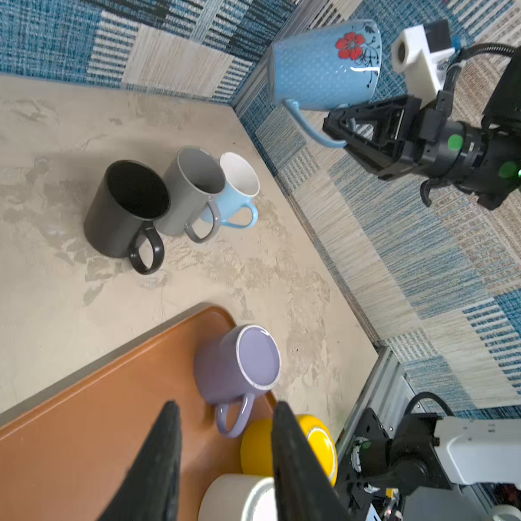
[request] which direction should the gripper slide sideways so it gets farther from the light blue mug at (x=324, y=73)?
[a] right [b] left
[reply] [b]
[request] Image-space vertical direction needed to move the grey mug at (x=196, y=170) onto the light blue mug at (x=324, y=73): up or down?
[a] down [b] up
[reply] [b]
[request] Which way, left or right, should the purple mug at (x=237, y=362) be dragged across the image to reach the brown tray at (x=46, y=469)?
[a] left [b] right
[reply] [a]
[request] Getting the grey mug at (x=196, y=170) to the light blue mug at (x=324, y=73) means moving it which way on screen, right or left?
[a] right [b] left
[reply] [a]
[request] From the viewpoint of the camera, is the brown tray at (x=46, y=469) to the right or left of the black mug at (x=133, y=194)?
[a] right [b] left
[reply] [b]
[request] Considering only down and up in the image, which one brings the gripper closer to the brown tray at (x=46, y=469)?
[a] down [b] up
[reply] [a]
[request] If the black mug at (x=133, y=194) stays put, does the brown tray at (x=46, y=469) need a nudge closer to the camera or farther from the camera to meet it?
[a] farther [b] closer
[reply] [a]
